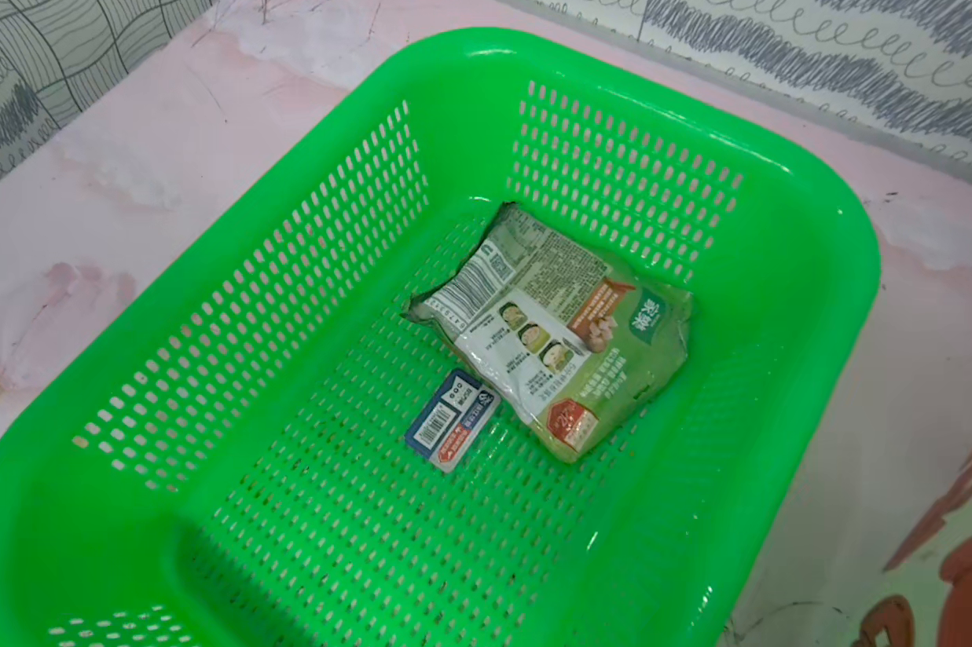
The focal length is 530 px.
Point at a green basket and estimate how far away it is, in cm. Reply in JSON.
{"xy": [431, 637], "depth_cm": 26.5}
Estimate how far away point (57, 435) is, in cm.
22.7
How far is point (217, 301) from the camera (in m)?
0.26
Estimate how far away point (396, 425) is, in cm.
31.2
